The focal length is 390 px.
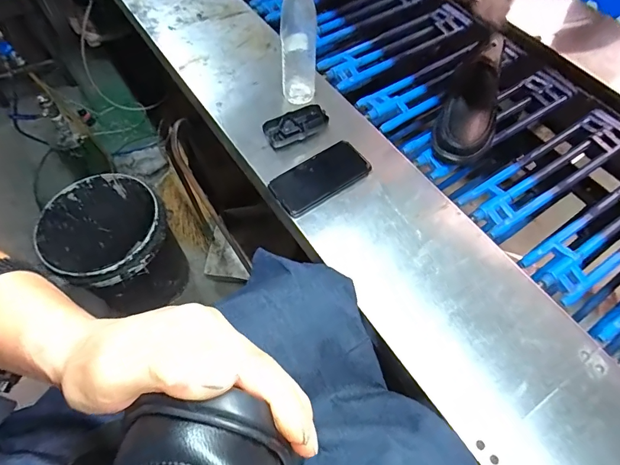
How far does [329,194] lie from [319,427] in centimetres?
33.4

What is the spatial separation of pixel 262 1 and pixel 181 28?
0.719 feet

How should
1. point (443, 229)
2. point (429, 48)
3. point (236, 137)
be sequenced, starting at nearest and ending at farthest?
point (443, 229) < point (236, 137) < point (429, 48)

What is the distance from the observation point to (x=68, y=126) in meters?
1.375

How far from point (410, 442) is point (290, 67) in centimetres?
61.3

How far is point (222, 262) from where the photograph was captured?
55.92 inches

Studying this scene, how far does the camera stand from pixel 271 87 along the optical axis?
2.500 feet

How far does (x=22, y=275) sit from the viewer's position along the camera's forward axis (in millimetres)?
270

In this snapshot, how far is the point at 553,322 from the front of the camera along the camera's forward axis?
53.3cm

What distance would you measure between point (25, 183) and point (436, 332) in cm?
171.0

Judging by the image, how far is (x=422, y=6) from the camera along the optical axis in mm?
1003

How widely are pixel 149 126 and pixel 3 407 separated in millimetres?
1451

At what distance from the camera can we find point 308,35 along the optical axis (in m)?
0.655

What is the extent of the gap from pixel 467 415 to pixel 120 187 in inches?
42.09

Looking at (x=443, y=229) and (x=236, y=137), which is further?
(x=236, y=137)

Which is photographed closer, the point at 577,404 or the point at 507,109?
the point at 577,404

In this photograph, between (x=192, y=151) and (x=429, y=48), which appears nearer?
(x=429, y=48)

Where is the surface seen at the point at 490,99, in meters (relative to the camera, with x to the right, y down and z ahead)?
(0.320, -0.237, 0.700)

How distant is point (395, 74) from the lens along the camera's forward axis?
86.0cm

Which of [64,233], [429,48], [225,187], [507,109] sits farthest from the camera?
[225,187]

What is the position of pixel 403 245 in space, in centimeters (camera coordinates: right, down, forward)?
(14.1, 1.9, 59.5)

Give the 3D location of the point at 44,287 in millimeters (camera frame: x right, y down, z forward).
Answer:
(-180, 38, 268)

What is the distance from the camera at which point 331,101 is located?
0.762 metres
